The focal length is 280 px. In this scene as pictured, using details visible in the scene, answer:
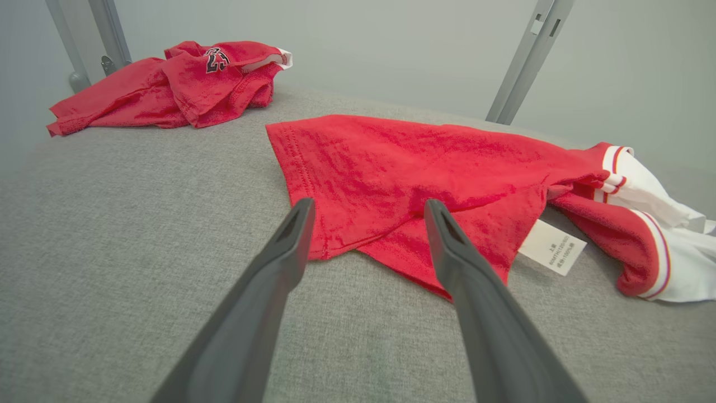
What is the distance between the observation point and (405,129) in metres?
0.230

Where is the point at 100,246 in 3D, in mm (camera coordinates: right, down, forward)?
(-165, 34, 168)

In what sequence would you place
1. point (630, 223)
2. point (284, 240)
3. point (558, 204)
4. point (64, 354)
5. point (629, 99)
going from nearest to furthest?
point (284, 240) → point (64, 354) → point (630, 223) → point (558, 204) → point (629, 99)

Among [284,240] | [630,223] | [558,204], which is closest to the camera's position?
[284,240]

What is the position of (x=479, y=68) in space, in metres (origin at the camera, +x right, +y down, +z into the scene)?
(0.287, -0.293, 0.634)

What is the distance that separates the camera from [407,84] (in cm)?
67.7

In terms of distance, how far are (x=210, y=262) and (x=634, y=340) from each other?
0.907 ft

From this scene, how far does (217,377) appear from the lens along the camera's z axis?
0.173 feet

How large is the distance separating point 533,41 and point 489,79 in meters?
0.113

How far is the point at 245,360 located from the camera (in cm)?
5.8

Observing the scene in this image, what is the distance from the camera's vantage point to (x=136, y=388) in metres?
0.123

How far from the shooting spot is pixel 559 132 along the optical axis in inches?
27.77

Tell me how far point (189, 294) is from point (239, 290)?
0.116 metres

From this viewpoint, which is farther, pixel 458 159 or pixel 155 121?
pixel 155 121

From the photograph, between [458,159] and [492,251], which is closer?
[492,251]

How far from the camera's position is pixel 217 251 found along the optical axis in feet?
0.577

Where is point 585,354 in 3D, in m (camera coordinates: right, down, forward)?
(0.138, 0.097, 0.157)

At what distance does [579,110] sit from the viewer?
0.666 meters

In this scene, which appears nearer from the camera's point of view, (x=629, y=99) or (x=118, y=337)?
(x=118, y=337)

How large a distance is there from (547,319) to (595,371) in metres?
0.035

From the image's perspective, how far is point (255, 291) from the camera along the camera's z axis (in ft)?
0.222

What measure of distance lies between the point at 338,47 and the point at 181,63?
45.5 cm

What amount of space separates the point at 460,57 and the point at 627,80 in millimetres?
401
